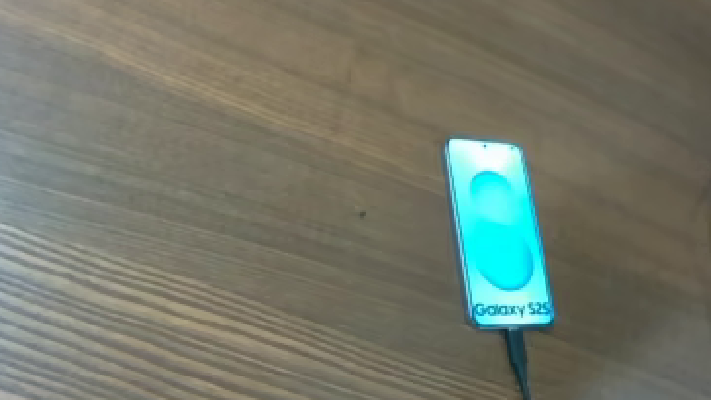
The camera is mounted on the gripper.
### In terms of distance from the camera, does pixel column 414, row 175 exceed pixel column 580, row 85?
Nope.

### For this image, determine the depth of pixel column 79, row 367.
0.331m.

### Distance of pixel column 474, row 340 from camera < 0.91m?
Yep.

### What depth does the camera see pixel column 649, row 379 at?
0.480m.

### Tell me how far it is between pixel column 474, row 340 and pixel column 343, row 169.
0.148m.

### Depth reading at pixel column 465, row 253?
0.454m.

